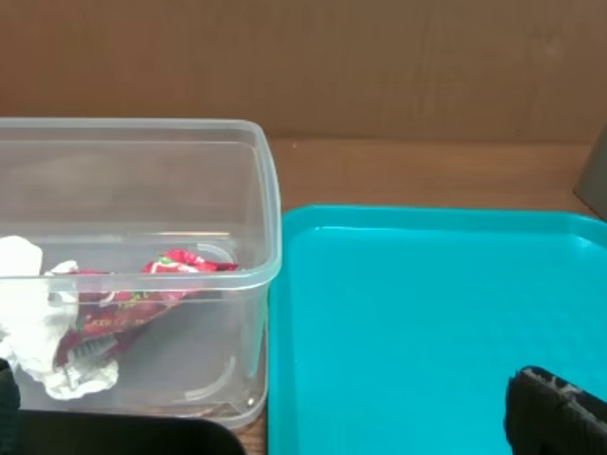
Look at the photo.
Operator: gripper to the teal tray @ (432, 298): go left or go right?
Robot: Right
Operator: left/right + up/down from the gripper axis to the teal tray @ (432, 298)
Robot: Right 121 mm, then down 151 mm
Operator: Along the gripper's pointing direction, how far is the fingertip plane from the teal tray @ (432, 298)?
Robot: 234 mm
